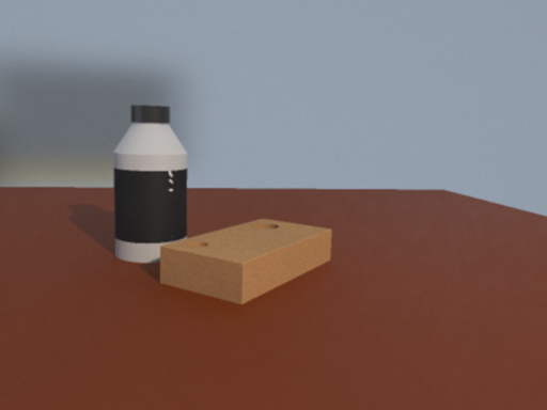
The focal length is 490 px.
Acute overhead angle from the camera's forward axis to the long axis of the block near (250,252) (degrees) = 31
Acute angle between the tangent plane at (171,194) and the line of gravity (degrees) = 0
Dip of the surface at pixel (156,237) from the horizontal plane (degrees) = 90
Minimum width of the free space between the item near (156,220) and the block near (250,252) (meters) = 0.031
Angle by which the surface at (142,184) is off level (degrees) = 90
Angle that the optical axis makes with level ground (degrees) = 9
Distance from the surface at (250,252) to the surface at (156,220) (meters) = 0.095
